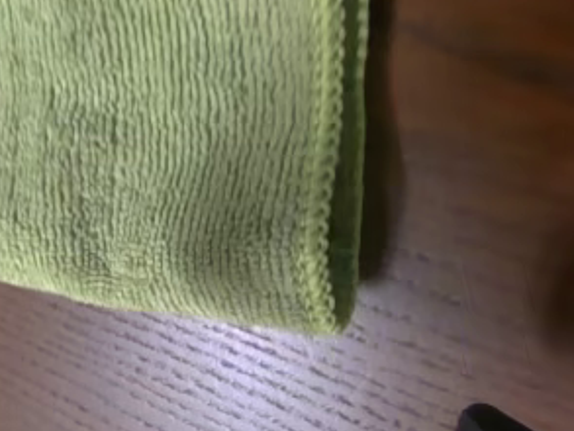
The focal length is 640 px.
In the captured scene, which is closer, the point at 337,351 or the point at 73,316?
the point at 337,351

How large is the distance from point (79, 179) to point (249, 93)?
0.042 meters

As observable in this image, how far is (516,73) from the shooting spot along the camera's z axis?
0.106 metres

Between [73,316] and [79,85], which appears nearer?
[79,85]

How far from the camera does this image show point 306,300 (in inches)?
4.63

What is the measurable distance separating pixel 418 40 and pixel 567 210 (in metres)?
0.037

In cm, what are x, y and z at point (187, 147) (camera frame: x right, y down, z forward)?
(-2.0, -1.3, 12.2)

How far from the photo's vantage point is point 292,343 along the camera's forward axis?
0.131 metres

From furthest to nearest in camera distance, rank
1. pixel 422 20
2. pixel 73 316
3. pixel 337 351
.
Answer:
1. pixel 73 316
2. pixel 337 351
3. pixel 422 20

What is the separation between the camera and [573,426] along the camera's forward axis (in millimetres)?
117

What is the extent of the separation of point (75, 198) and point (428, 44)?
7.6cm

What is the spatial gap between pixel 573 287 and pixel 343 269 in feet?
0.122

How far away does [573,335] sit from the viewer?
0.370 ft

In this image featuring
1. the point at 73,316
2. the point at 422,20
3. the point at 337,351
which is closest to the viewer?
the point at 422,20

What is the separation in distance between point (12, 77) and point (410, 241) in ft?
0.294

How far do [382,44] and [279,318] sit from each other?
0.173 ft

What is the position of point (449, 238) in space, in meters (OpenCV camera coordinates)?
(0.028, 0.004, 0.115)

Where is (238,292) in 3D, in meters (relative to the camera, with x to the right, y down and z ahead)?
(-0.010, 0.015, 0.122)

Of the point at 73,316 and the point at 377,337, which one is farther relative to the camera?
the point at 73,316

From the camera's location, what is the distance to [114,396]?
0.152 meters

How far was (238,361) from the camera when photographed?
0.449ft

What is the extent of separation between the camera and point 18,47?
0.129m

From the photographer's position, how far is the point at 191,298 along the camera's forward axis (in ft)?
0.412
